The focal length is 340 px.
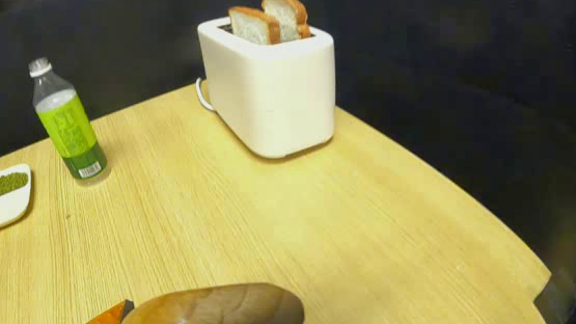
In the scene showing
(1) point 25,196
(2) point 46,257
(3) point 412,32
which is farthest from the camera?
(3) point 412,32

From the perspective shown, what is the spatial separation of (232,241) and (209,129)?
0.836ft

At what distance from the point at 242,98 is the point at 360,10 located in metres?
0.50

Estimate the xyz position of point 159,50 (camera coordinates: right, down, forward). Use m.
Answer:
(-0.253, -0.269, 0.620)

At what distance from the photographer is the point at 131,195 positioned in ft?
1.30

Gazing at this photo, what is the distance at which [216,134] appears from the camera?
0.51 meters

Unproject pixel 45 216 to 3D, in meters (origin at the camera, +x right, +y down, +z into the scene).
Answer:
(-0.324, 0.091, 0.358)

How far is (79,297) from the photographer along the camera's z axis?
0.857 ft

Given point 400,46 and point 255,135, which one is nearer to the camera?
point 255,135

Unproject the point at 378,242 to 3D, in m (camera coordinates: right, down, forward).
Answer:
(0.101, 0.091, 0.333)

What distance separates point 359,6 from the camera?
27.78 inches

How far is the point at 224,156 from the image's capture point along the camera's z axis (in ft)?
1.51

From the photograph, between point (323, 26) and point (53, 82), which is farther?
point (323, 26)

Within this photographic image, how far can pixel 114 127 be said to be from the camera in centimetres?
55.3

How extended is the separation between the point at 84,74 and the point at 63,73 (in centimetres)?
4.4

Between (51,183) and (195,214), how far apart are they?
265mm

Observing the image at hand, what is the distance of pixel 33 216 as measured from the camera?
1.163 feet

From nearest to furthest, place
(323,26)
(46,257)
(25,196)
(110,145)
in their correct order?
(46,257) → (25,196) → (110,145) → (323,26)

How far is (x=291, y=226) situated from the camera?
13.89 inches

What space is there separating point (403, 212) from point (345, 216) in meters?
0.07

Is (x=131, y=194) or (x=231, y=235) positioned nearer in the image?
(x=231, y=235)

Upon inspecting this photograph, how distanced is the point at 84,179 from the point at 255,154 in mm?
249

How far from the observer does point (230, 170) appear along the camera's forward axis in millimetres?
434
